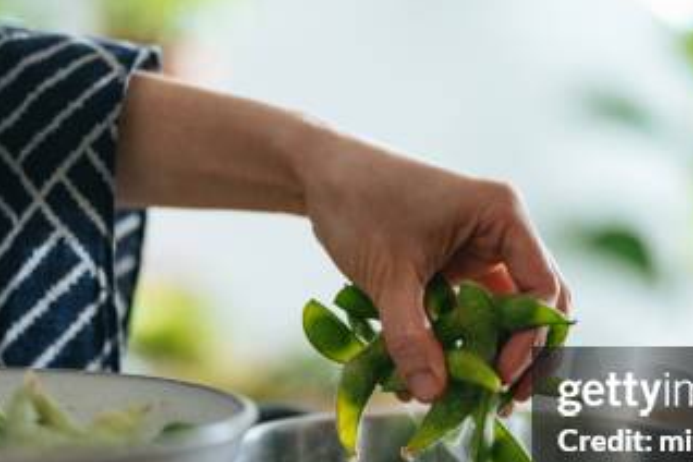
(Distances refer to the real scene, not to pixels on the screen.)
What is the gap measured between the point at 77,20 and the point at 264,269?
592 mm

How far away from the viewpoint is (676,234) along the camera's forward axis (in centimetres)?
330

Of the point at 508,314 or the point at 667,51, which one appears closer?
the point at 508,314

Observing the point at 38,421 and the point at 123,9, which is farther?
the point at 123,9

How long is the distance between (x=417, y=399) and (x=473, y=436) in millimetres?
41

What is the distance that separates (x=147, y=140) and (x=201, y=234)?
68.5 inches

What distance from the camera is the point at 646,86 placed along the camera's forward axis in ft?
10.9

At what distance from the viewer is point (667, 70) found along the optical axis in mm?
3339

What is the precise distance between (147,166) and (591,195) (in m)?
2.28

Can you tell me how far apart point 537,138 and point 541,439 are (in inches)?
91.0

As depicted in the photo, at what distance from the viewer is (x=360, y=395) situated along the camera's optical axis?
87 centimetres

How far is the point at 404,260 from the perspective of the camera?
3.00ft

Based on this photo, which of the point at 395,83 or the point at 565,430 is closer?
the point at 565,430

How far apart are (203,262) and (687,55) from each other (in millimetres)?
941

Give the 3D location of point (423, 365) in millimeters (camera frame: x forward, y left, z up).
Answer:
(849, -43, -74)

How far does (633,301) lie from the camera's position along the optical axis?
10.5 ft

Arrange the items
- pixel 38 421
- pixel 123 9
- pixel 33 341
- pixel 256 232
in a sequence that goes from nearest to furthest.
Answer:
pixel 38 421 < pixel 33 341 < pixel 123 9 < pixel 256 232

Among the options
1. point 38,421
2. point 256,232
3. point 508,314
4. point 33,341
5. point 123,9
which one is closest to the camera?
point 38,421

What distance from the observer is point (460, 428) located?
88 centimetres

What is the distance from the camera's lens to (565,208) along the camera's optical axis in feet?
10.4

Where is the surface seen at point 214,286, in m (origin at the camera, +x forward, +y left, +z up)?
(2.77, 0.24, -0.10)

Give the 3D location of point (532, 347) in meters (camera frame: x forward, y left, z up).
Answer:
(0.87, -0.11, -0.07)

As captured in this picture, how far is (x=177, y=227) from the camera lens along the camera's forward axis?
270 cm
